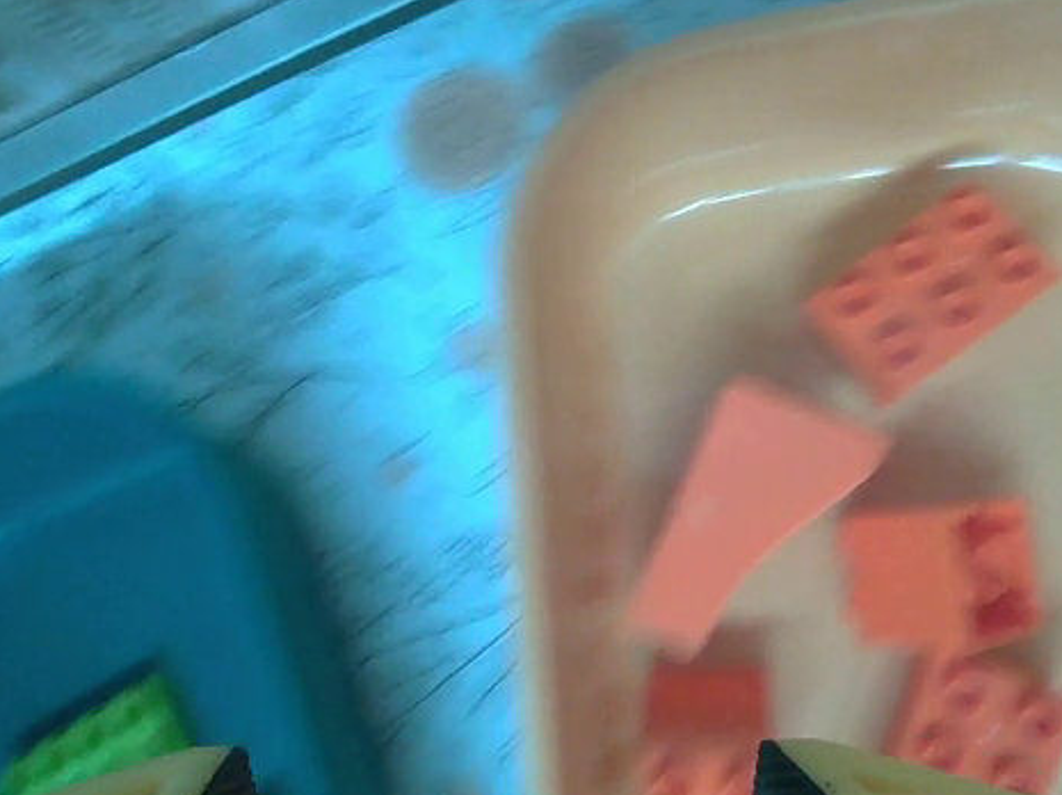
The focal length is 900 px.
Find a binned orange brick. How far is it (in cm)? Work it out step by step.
Position in the image: (958, 272)
Endpoints: (893, 240), (969, 343)
Apparent size = √((969 − 893)² + (343 − 240)²) = 128 px
Actual size ≈ 3.0 cm
Distance from the camera = focal length × actual size ÷ apparent size = 900 × 3.0 ÷ 128 = 21.1 cm
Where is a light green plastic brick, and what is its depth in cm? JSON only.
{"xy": [135, 729], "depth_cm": 27.0}
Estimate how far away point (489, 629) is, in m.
0.26
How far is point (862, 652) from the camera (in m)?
0.23
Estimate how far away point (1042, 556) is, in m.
0.22
